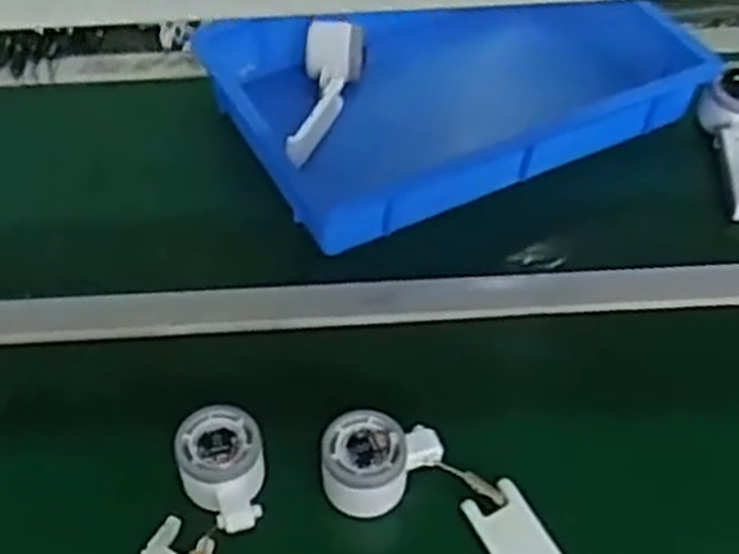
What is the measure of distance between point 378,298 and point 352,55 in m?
0.27

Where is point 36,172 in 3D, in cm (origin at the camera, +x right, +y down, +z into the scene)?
(-30.6, -9.7, 86.8)

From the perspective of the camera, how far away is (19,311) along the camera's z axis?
785 millimetres

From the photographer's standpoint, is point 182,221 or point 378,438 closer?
point 378,438

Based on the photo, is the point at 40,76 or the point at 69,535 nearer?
the point at 69,535

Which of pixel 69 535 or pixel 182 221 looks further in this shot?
pixel 182 221

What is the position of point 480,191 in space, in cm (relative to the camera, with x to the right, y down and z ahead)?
(9.9, -7.6, 86.0)

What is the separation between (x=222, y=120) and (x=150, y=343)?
0.26 m

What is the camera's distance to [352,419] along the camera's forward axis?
0.67 metres

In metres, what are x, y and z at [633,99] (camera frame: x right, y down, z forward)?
(0.240, -0.163, 0.889)

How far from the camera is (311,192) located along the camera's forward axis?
0.84 metres

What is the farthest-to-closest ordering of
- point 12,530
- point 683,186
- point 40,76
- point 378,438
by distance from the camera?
1. point 40,76
2. point 683,186
3. point 12,530
4. point 378,438

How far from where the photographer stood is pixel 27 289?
0.85m

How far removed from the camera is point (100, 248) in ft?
2.87

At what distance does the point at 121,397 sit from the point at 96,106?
29.6cm

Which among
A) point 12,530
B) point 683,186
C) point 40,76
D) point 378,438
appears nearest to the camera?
point 378,438

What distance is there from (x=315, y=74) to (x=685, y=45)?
353 millimetres

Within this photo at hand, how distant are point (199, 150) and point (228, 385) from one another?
24.3 centimetres

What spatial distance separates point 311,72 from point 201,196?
0.17 meters

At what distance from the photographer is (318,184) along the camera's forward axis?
0.84 metres

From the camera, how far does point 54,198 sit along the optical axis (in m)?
0.87

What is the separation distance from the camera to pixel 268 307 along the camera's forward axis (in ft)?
2.72

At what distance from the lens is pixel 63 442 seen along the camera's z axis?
789mm
